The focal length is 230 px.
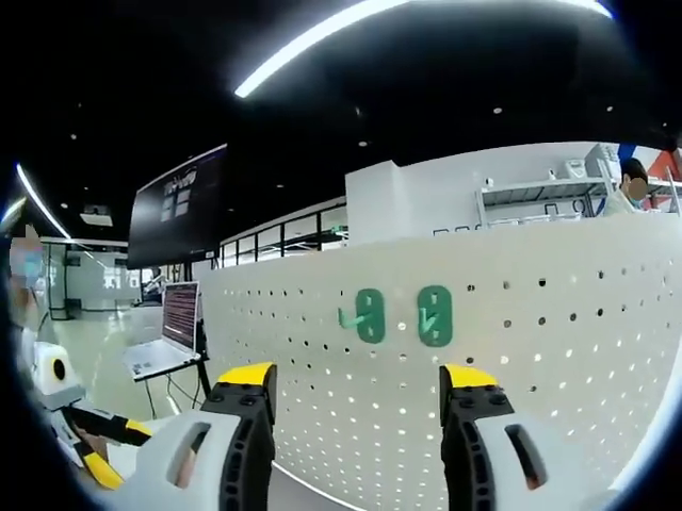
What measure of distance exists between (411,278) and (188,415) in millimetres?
153

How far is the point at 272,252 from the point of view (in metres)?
4.74

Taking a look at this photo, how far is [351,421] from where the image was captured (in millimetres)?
183

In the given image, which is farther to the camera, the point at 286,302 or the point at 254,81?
the point at 254,81

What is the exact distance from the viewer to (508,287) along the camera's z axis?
0.396 ft

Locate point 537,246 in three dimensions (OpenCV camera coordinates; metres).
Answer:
(0.120, -0.010, 0.110)

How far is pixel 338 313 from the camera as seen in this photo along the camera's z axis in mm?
193

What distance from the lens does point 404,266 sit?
0.532 feet

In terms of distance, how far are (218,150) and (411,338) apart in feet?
2.35

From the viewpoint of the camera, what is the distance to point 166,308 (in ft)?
2.21

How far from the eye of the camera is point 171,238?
550 millimetres

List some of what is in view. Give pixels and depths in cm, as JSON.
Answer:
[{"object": "dark wall screen", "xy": [179, 204], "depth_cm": 55.1}, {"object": "stand", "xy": [204, 377], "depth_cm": 62.9}]

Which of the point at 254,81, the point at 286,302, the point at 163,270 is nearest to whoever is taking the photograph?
the point at 286,302

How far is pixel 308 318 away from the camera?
213 millimetres

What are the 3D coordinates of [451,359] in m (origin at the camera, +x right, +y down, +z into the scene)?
(0.070, 0.070, 0.139)

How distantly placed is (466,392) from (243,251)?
5979mm

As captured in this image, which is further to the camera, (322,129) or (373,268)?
(322,129)

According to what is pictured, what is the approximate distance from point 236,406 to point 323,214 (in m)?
4.04
